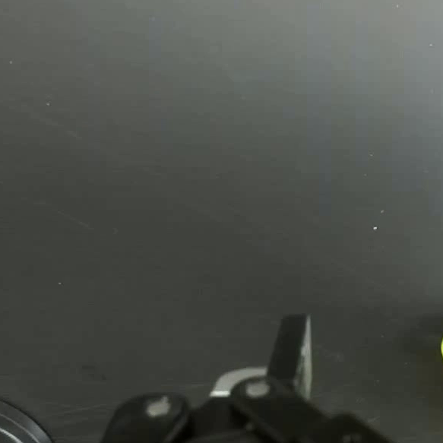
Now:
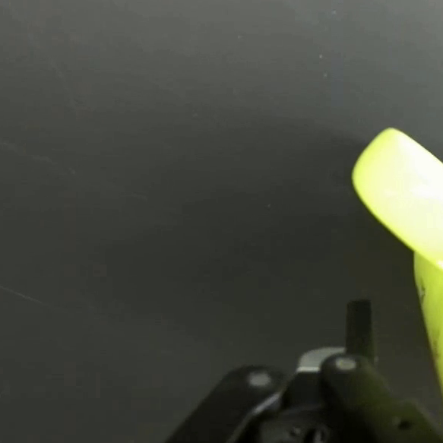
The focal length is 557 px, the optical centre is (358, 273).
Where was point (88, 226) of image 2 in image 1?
[116, 181]
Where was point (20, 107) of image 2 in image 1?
[86, 115]
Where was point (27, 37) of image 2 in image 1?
[93, 80]
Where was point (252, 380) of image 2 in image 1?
on the gripper
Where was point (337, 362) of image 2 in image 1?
on the gripper
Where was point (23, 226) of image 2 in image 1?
[81, 179]
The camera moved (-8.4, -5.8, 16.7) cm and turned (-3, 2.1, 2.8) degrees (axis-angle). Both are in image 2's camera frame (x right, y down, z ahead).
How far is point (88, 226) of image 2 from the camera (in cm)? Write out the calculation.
Match in image 1: (116, 181)
Lens distortion: small
Corrected for the turn = (116, 181) rotated by (3, -2.1, -2.8) degrees = (84, 162)
Shift in y = 162 - 226 = -64 px
Pixels from centre = 162 - 273 = -111 px
Depth = (focal length · move down - pixels from centre · move ahead) / shift = (557 · (-5.8) - (-111) · 16.7) / (-64) = (-3230.6 - (-1853.7)) / (-64) = -1376.9 / (-64) = 21.5 cm
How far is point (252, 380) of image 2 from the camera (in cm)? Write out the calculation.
Match in image 1: it moves with the camera, so can't triangulate
Estimated depth ≈ 11.5 cm
